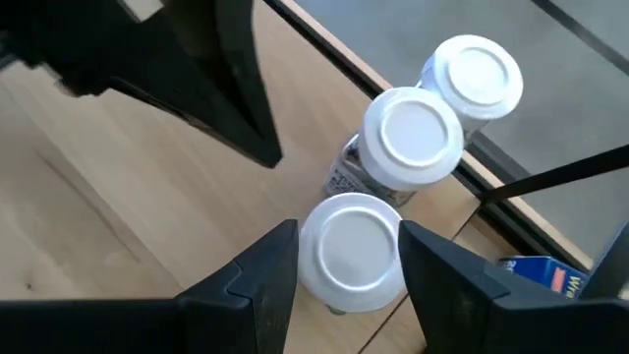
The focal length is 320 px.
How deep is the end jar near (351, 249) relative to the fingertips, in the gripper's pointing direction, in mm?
8 millimetres.
